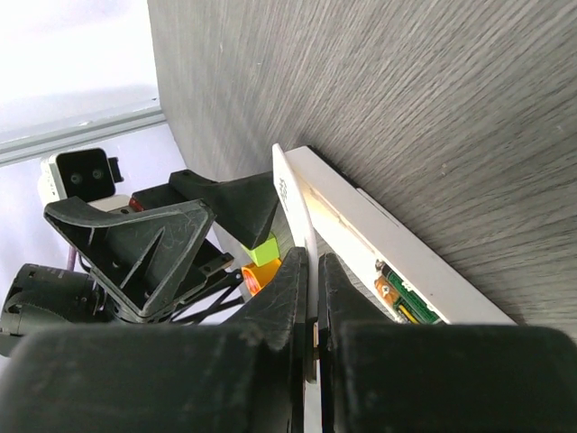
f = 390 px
Of the point at 458,29 and the point at 452,255, the one sitting further away is the point at 452,255.
The depth of the point at 258,187 is 0.301 metres.
Seen from the camera, the point at 187,188 lies at a depth of 0.340 metres.
Checking the point at 489,70 against the point at 342,42, the one with less depth is the point at 489,70.
The actual distance between the point at 452,255 and the point at 458,29 is close to 0.085 metres.
